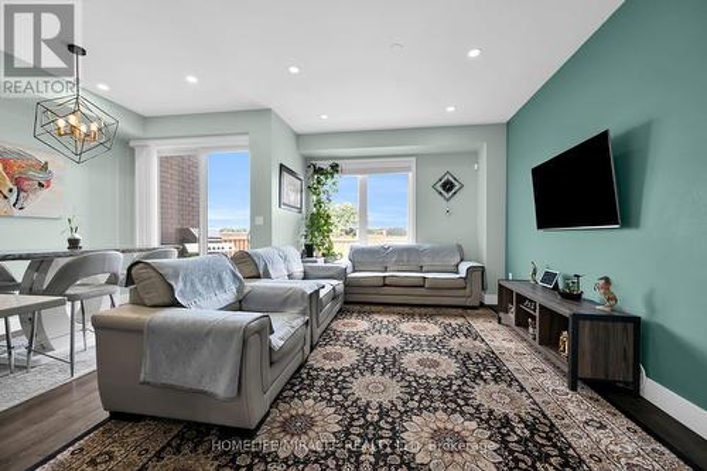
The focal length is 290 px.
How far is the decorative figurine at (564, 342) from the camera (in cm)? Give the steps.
Edge pixels: (563, 330), (563, 357)
Real span ≈ 21.5 cm
Span in the image = 357 − 330 = 27 px
Depth = focal length × real span ÷ span in the image = 290 × 21.5 ÷ 27 = 230.9 cm
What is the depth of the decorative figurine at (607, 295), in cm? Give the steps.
Edge pixels: (603, 275), (609, 310)
Real span ≈ 25.2 cm
Span in the image = √((609 − 603)² + (310 − 275)²) = 36 px
Depth = focal length × real span ÷ span in the image = 290 × 25.2 ÷ 36 = 203.0 cm
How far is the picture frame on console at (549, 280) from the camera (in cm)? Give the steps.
Edge pixels: (538, 280), (560, 280)
Real span ≈ 22.0 cm
Span in the image = 560 − 538 = 22 px
Depth = focal length × real span ÷ span in the image = 290 × 22.0 ÷ 22 = 290.0 cm
